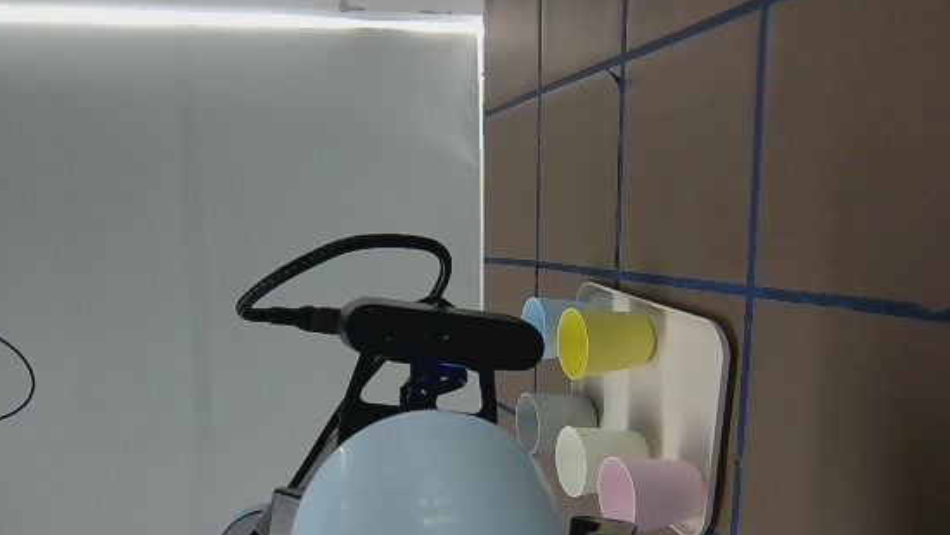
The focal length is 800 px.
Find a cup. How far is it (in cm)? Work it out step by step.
Location: (597, 340)
Edge pixels: (558, 343), (654, 343)
Size in pixels = 654 - 558 = 96 px
Actual size ≈ 10.3 cm
Distance = focal length * actual size / size in pixels = 800 * 10.3 / 96 = 85.8 cm
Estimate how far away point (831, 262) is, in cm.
60.7
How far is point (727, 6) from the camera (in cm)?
71.0
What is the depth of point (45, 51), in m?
1.425
